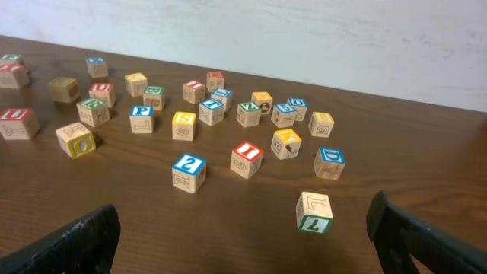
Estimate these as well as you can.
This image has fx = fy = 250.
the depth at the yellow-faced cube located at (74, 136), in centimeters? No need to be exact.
About 29 cm
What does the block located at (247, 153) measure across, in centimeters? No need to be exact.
About 4 cm
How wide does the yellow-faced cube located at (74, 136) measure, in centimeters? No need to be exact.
About 4 cm
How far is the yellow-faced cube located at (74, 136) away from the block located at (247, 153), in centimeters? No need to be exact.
About 21 cm
